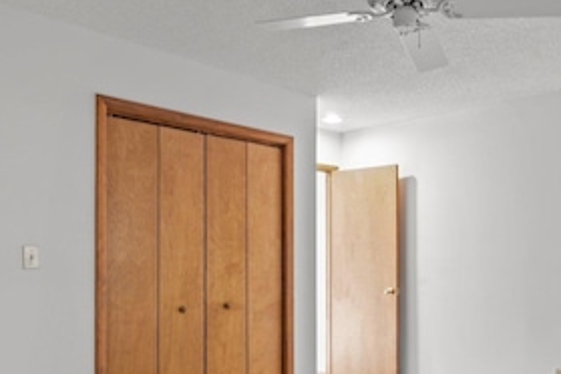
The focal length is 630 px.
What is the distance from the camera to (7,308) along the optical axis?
10.4ft

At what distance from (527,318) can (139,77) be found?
9.94 feet

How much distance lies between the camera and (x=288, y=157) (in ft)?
14.8

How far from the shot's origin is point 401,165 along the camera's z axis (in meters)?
5.40

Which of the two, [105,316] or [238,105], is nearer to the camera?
[105,316]

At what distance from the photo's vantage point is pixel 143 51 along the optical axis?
3802 millimetres

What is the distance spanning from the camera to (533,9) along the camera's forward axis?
7.24 feet

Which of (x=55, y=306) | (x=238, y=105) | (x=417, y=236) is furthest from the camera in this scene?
(x=417, y=236)

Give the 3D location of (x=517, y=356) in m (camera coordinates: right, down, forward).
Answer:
(1.76, 1.26, 4.33)

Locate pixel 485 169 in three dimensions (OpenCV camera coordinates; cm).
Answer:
(160, -14, 472)

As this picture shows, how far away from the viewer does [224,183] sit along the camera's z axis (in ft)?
13.6

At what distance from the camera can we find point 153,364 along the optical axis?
3703mm

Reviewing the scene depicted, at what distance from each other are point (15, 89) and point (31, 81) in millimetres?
90

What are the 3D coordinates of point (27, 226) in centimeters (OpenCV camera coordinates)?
(-117, 21, 327)

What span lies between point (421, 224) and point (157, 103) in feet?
7.90

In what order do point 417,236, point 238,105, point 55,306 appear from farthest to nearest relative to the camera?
point 417,236
point 238,105
point 55,306

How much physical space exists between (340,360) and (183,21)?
11.3ft

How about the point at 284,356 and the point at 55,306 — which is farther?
the point at 284,356

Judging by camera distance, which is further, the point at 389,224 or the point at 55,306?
the point at 389,224

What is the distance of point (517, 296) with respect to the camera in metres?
4.39

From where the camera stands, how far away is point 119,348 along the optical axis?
3.58 metres

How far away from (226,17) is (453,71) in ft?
4.96

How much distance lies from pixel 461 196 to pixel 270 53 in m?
2.02
